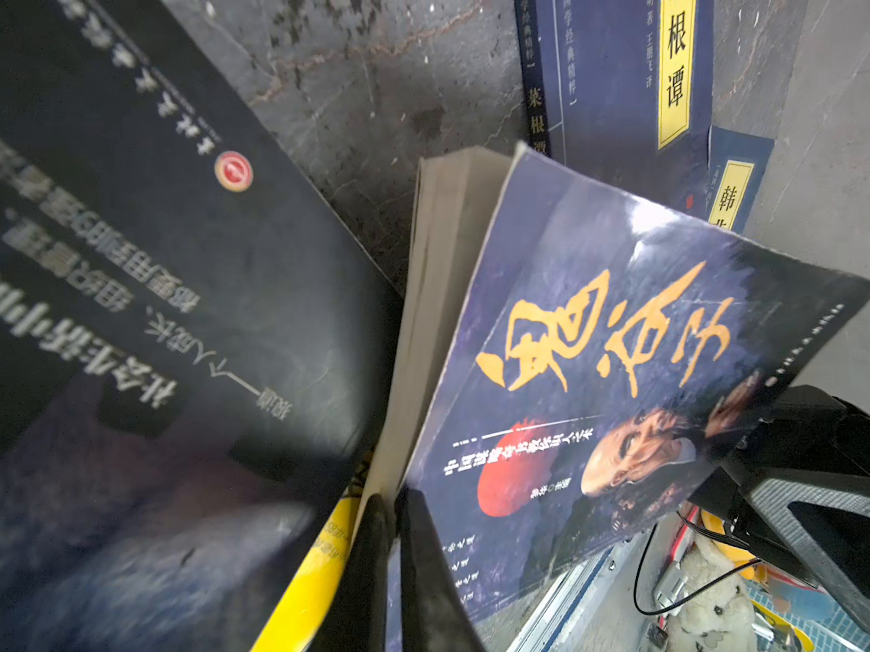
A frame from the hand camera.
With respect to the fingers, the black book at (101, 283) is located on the left.
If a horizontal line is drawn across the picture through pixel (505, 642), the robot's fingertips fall above it.
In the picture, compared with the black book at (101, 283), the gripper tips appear lower.
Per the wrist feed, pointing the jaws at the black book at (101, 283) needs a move up.
